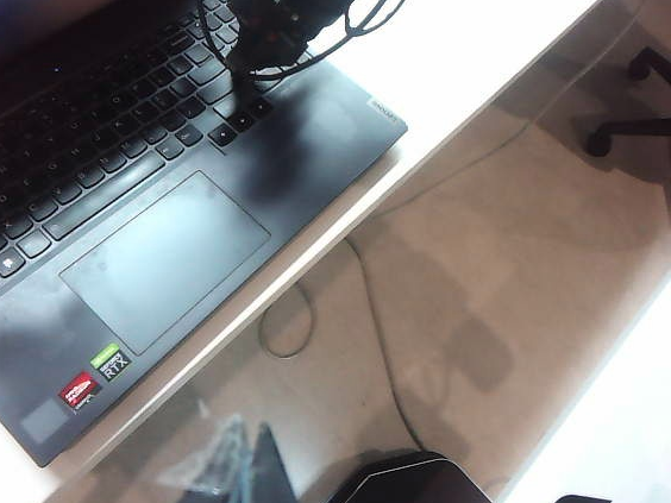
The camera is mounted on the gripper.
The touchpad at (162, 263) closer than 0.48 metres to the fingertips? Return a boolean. true
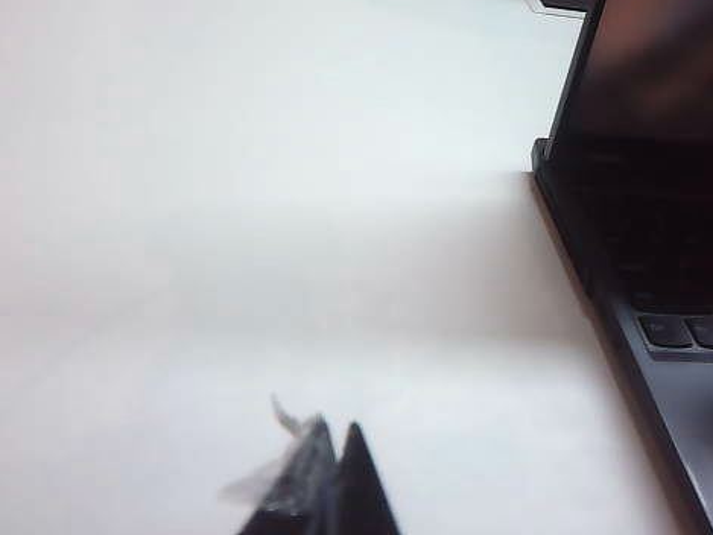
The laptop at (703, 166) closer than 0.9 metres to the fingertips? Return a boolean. true
